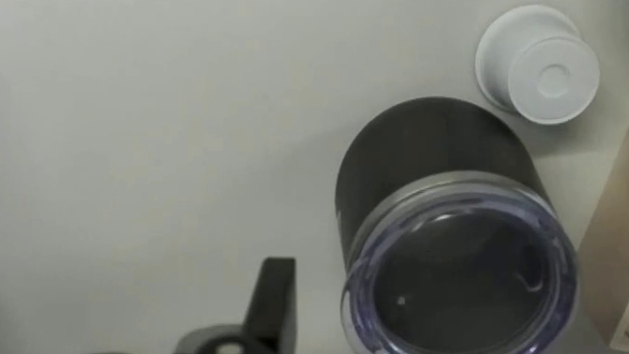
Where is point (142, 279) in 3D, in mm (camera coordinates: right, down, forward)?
(-92, 55, 373)

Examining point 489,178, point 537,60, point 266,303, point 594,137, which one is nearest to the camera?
point 266,303

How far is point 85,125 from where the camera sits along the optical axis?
13.32 inches

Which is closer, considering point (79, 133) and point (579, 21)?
point (579, 21)

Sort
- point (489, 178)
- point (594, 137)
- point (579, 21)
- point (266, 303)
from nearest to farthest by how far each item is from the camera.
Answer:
1. point (266, 303)
2. point (489, 178)
3. point (579, 21)
4. point (594, 137)

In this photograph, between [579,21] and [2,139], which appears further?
[2,139]

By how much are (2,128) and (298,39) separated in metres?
0.15

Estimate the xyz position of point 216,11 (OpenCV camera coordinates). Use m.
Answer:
(-0.044, -0.074, 0.315)

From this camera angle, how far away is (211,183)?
1.145ft

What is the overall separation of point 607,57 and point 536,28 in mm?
55

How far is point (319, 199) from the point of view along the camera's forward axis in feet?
1.15

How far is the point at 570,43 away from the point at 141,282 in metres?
0.25

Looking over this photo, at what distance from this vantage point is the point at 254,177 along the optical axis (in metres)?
0.35

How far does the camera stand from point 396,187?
234 mm

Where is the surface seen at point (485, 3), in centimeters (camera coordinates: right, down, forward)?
(7.7, -7.8, 31.1)

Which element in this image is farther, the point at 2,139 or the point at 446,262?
the point at 2,139

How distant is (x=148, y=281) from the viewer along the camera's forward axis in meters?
0.37

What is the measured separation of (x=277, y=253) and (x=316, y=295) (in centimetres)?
3.4

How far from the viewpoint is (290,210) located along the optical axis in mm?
354

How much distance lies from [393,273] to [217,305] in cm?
17.1

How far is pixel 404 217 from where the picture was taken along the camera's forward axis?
0.22 metres

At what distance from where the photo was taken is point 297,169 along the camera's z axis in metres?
0.34

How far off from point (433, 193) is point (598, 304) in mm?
155
